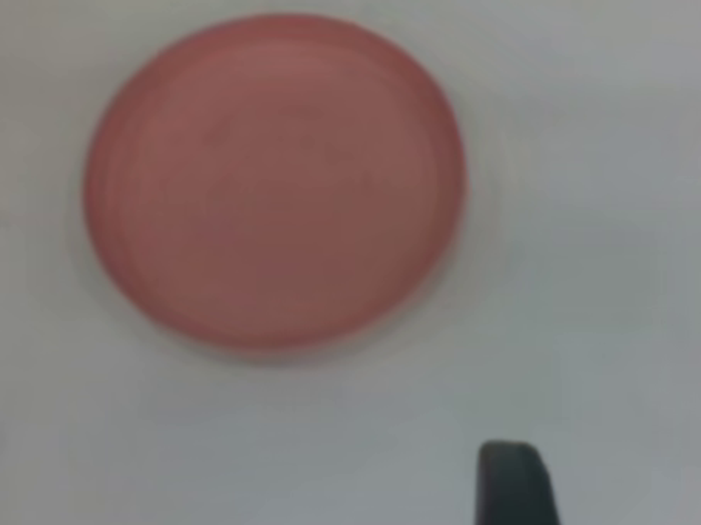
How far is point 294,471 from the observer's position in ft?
1.462

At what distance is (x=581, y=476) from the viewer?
437 mm

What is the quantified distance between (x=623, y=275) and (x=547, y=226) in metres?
0.046

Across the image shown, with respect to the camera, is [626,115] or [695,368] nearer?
[695,368]

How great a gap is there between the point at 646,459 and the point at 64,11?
0.421 m

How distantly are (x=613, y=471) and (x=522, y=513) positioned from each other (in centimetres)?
35.6

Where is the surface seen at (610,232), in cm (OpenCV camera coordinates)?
(13.5, -1.6, 49.1)

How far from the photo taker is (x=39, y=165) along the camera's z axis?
1.745ft

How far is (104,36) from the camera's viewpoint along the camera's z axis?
1.866 feet

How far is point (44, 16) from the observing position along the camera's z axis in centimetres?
57.9

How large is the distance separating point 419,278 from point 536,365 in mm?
73

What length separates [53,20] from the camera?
57.7 centimetres

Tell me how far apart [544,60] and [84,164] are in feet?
0.879

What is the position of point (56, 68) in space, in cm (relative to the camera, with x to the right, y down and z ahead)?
(-17.4, -11.5, 56.1)

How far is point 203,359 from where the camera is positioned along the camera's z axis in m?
0.474

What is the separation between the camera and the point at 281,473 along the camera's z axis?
446mm

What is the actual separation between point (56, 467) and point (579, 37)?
1.213 ft

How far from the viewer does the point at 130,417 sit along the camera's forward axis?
0.462 metres

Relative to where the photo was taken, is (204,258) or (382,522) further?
(204,258)

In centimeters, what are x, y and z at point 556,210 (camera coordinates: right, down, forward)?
(10.9, -2.7, 49.9)
